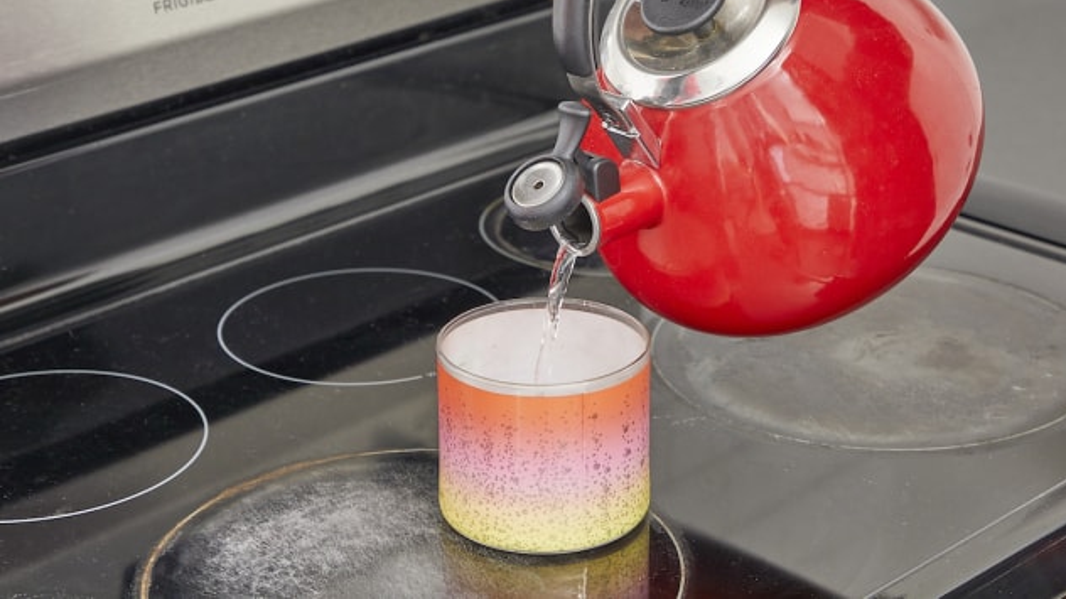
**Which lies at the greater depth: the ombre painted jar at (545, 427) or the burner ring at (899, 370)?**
the burner ring

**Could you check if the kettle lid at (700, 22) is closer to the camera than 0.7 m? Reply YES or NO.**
NO

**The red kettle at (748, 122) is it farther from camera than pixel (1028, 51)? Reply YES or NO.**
NO

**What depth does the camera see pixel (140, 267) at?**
1.48 m

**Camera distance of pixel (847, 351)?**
1.37 m

